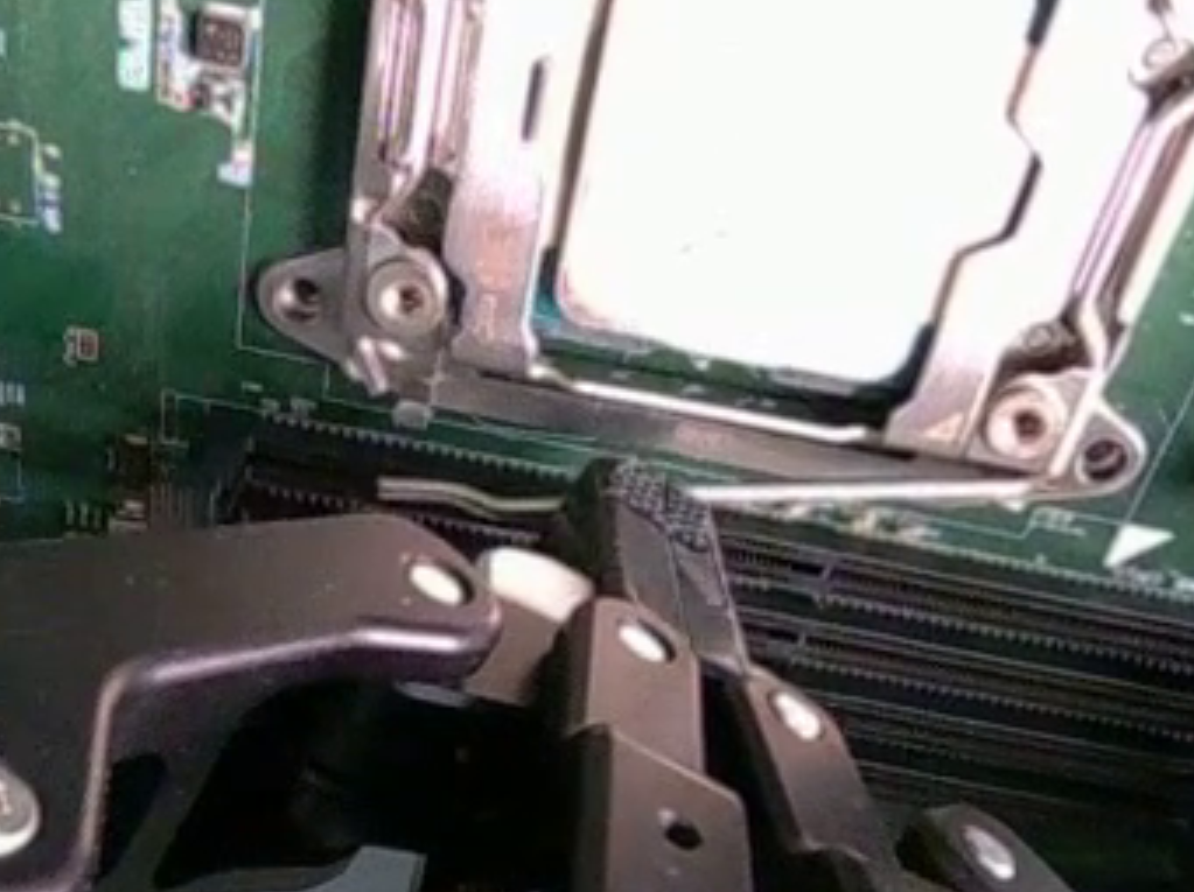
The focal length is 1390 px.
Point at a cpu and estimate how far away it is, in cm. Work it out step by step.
Pixel: (793, 145)
Edges: (589, 97), (1020, 191)
Size in pixels = √((1020 − 589)² + (191 − 97)²) = 441 px
True size ≈ 4.4 cm
Depth = focal length × true size / size in pixels = 1390 × 4.4 / 441 = 13.9 cm
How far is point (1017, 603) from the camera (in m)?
0.170
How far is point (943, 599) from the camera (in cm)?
17.0
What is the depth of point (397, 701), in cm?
11.0
